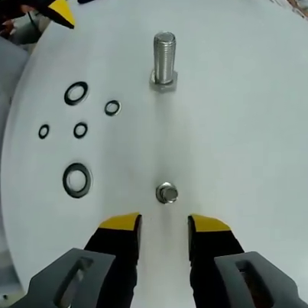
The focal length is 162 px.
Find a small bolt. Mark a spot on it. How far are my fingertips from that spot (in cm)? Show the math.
Where the fingertips would meet: pixel (163, 219), depth ≈ 12.5 cm
Small bolt: pixel (167, 193), depth ≈ 14.2 cm
Forward = object depth − fingertip depth = 14.2 − 12.5 = 1.7 cm
Right of the fingertips ≈ 0.4 cm
Down from the fingertips ≈ -1.9 cm
Distance = √(forward² + right² + down²) = √(1.7² + 0.4² + (-1.9)²) = 2.6 cm
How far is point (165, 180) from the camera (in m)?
0.146
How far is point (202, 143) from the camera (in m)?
0.155
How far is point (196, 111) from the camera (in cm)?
16.4
